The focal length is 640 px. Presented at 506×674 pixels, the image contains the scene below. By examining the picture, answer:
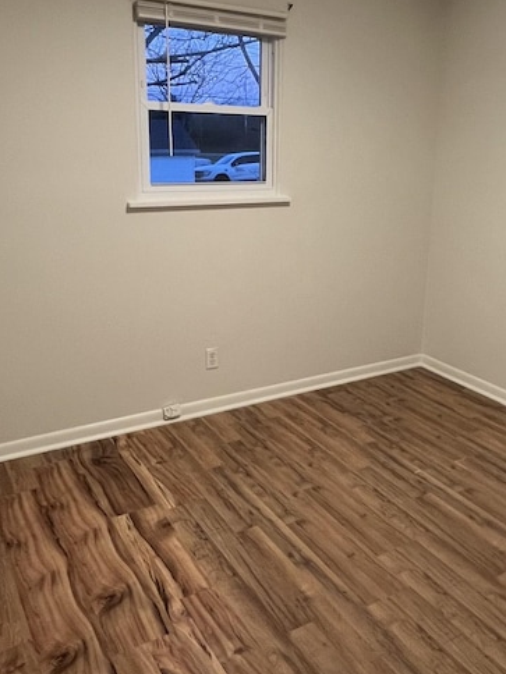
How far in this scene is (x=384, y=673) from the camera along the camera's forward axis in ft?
6.31

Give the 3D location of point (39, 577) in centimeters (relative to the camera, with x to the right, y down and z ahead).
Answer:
(-74, 84, 241)

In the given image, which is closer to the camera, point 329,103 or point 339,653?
point 339,653

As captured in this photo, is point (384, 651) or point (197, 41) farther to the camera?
point (197, 41)

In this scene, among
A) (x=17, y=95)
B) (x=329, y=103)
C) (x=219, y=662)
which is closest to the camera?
(x=219, y=662)

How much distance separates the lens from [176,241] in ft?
10.9

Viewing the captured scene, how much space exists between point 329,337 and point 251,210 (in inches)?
38.8

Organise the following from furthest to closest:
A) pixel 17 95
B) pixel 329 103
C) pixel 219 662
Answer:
pixel 329 103 → pixel 17 95 → pixel 219 662

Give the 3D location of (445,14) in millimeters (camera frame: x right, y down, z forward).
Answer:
(1176, -1979, 3666)

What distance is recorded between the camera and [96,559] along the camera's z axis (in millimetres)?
2493

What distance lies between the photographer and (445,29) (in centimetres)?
369

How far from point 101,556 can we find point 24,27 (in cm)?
218

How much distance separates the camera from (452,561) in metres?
2.38

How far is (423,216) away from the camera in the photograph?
4.03m

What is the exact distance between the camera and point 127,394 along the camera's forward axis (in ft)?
11.3

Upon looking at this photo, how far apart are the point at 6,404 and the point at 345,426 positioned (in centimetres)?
169

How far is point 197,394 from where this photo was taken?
3.64 metres

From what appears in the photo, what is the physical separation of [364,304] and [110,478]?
1.87 meters

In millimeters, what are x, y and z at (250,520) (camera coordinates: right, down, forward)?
(0, 745, 2681)

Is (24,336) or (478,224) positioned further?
(478,224)

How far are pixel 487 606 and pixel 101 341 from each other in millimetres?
2128

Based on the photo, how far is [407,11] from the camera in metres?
3.56

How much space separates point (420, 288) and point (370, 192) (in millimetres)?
800
